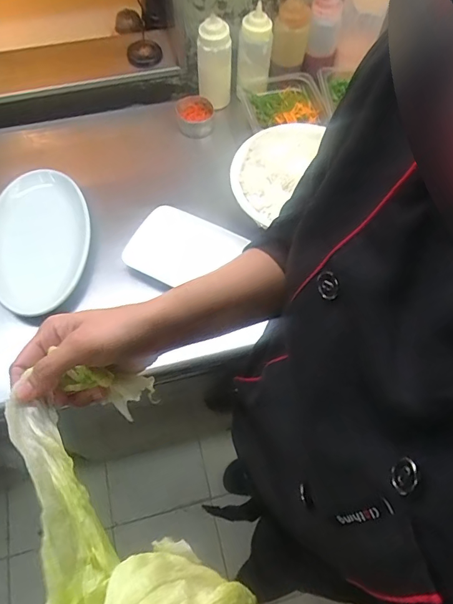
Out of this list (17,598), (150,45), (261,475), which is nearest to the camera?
(261,475)

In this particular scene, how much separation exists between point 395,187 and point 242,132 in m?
0.68

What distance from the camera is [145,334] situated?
12.88 inches

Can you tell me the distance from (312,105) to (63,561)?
809mm

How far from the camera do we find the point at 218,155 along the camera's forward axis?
0.81 metres

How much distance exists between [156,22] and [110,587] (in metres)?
0.94

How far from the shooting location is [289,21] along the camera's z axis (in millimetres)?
764

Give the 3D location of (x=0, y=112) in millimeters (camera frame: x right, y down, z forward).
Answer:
(-426, -358, 796)

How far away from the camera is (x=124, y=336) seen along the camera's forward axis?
12.49 inches

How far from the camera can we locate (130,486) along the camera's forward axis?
48.23 inches

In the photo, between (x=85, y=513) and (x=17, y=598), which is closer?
(x=85, y=513)

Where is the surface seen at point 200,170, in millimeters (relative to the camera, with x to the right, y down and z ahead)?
(-48, -246, 789)

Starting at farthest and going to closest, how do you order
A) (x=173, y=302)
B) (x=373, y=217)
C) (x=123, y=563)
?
(x=173, y=302), (x=123, y=563), (x=373, y=217)

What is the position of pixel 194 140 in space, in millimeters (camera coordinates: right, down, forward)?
(-61, -308, 805)

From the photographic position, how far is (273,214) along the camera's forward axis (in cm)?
65.1

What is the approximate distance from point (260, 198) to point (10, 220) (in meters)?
0.40

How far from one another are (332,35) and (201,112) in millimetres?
279

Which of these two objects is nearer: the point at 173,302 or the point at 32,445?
the point at 32,445

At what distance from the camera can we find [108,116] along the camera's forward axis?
81.5cm

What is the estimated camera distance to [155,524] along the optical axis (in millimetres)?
1164

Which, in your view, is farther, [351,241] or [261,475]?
[261,475]

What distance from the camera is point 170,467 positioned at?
126.2 centimetres

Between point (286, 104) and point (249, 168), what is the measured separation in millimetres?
226
